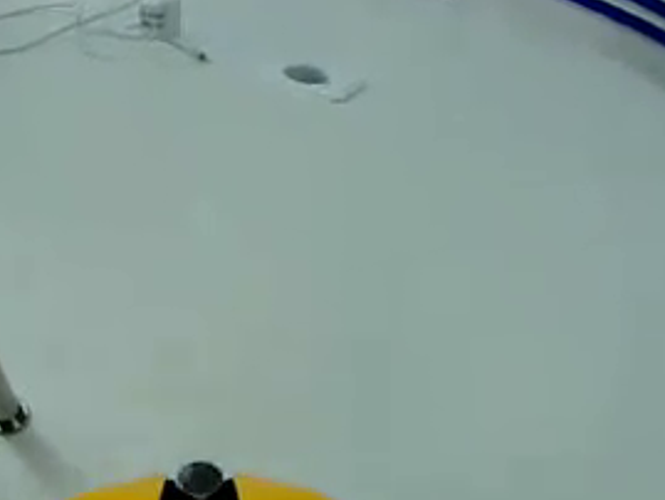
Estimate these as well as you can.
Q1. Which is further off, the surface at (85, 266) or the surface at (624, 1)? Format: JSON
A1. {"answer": "surface at (624, 1)"}

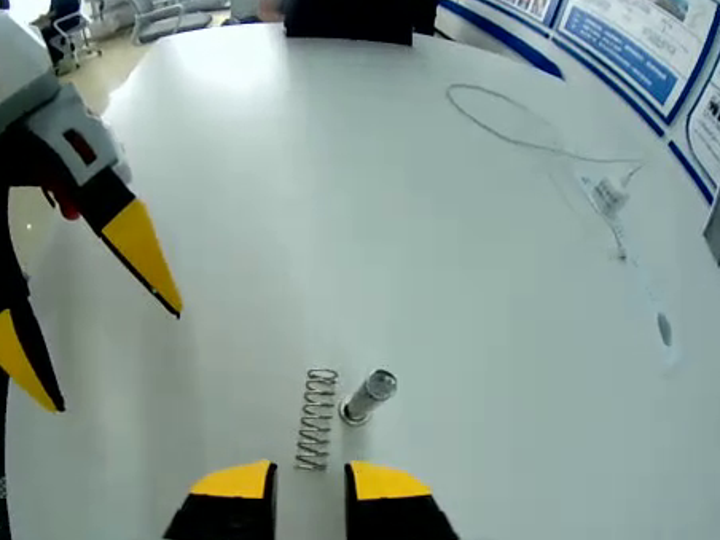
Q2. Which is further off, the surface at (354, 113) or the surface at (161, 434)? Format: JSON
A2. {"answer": "surface at (354, 113)"}

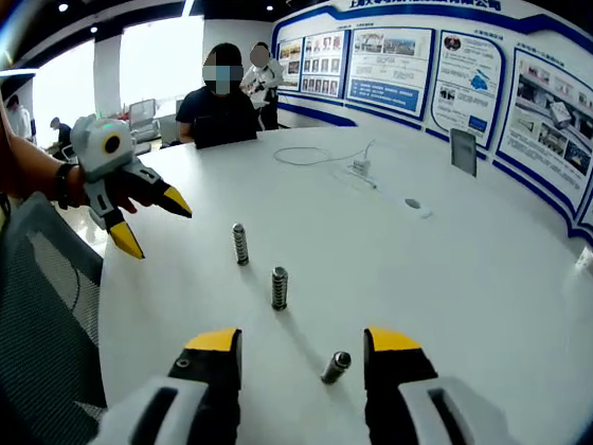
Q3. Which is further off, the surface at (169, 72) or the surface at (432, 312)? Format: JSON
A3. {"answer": "surface at (169, 72)"}

